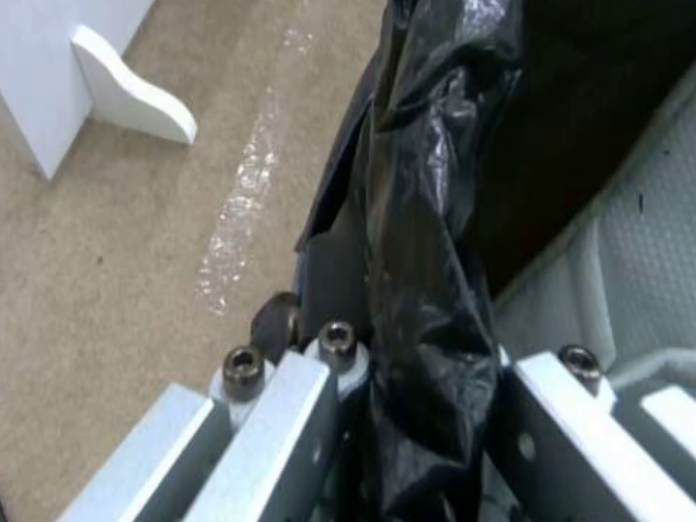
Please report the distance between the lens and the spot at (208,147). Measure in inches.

24 inches

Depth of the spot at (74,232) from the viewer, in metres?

0.56 metres

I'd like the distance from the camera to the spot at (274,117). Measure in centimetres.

65 centimetres

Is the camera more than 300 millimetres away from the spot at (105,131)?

yes

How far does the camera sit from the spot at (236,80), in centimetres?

67 centimetres

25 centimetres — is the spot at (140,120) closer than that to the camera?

no

